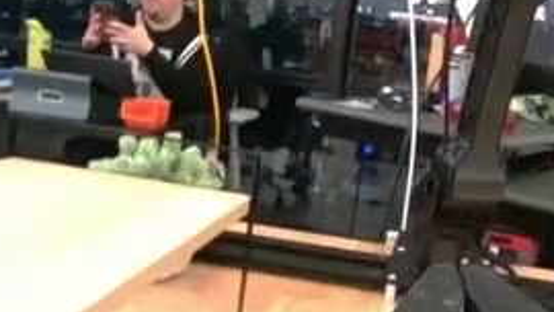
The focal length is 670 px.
Q: Depth difference? the point at column 530, row 237 vs. the point at column 511, row 11.
A: around 35.5 centimeters
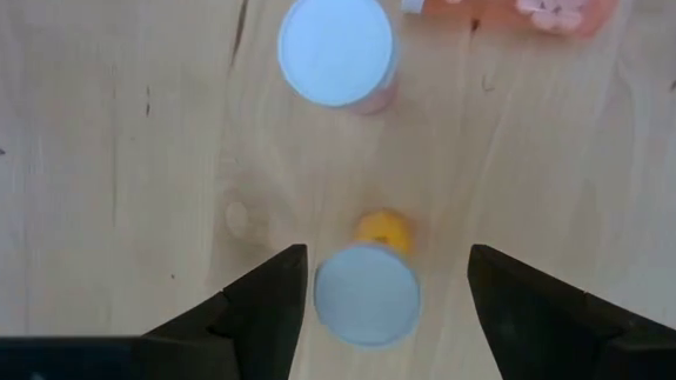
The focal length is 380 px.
Q: Depth difference? the white cap seen at column 366, row 294 vs. the pink white-capped bottle seen at column 336, row 45.
A: around 3.5 centimeters
